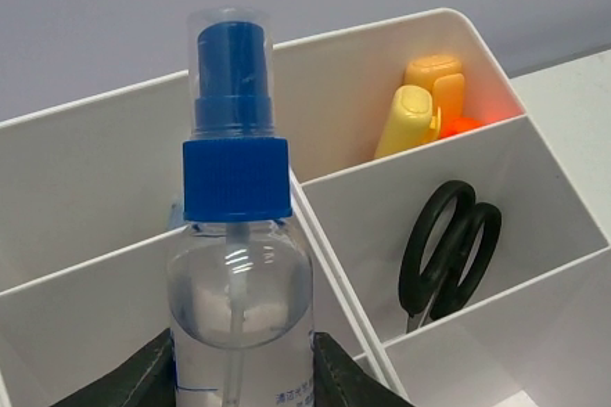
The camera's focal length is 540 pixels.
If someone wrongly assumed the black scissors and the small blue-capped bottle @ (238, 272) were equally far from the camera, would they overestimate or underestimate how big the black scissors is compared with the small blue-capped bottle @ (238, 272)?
Underestimate.
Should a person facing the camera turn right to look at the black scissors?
No.
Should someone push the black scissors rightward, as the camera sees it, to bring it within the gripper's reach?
No.
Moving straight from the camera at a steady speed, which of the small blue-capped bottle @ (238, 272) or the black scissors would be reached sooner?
The small blue-capped bottle.
